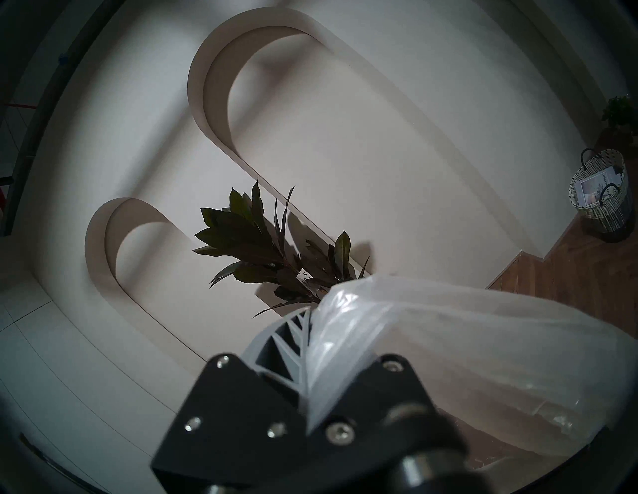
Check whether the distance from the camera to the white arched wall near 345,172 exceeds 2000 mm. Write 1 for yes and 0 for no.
0

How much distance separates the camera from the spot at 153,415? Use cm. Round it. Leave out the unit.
143

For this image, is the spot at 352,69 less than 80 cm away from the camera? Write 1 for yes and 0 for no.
0

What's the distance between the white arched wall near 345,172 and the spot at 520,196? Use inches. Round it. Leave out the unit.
39

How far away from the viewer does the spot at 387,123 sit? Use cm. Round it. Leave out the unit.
129

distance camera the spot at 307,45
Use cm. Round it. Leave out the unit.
121

